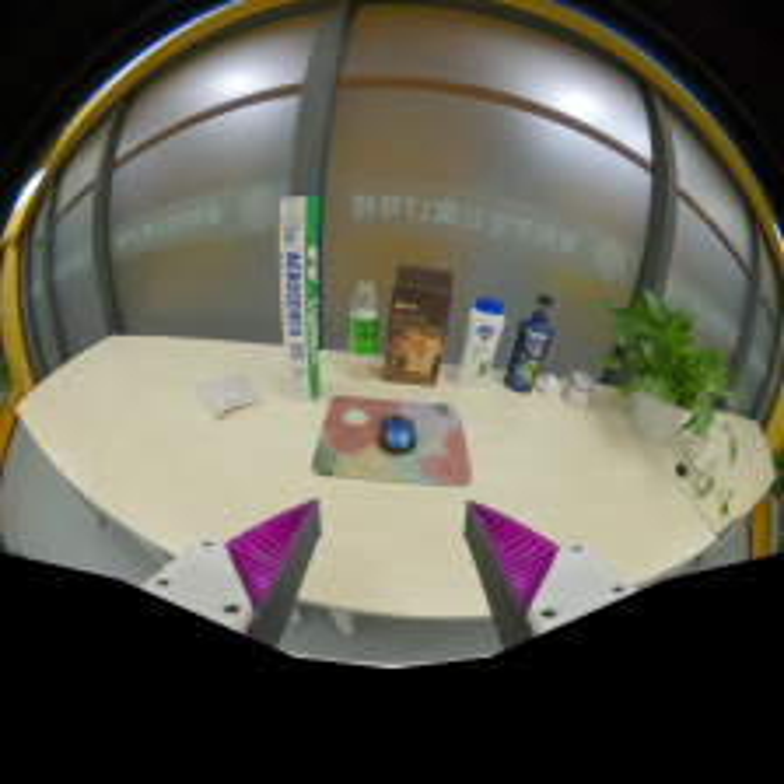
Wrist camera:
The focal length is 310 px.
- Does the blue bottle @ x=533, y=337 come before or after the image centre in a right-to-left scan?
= before
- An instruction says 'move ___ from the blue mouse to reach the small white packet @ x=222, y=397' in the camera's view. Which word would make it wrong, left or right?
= right
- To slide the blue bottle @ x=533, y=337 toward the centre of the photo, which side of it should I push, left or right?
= right
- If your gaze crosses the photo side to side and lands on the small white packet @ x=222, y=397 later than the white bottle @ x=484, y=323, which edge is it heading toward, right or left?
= left
